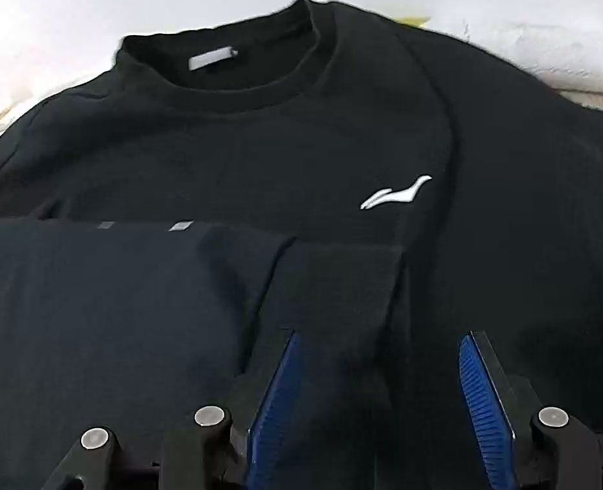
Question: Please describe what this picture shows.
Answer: A dark long-sleeved garment lies partly folded on a light surface, with the blue-padded jaws of a gripper in the foreground.

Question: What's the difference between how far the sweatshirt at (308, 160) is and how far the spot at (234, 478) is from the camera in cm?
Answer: 16.2 centimeters.

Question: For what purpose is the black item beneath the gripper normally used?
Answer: Being worn on the upper body.

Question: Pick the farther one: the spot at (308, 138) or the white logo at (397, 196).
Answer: The spot at (308, 138).

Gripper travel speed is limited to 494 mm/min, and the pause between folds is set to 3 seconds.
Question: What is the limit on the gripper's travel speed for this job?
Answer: 494 mm/min.

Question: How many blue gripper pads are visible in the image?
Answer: There are two blue gripper pads.

